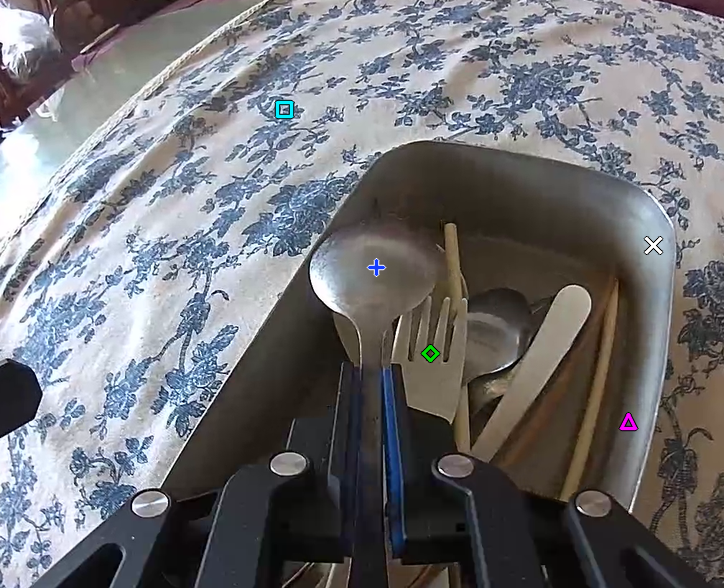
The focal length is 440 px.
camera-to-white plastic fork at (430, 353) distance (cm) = 14
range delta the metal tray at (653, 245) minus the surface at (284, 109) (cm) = -19
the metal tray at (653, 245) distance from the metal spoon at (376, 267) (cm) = 10
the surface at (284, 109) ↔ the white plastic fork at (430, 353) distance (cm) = 26
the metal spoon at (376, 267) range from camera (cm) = 15
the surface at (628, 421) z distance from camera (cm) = 14
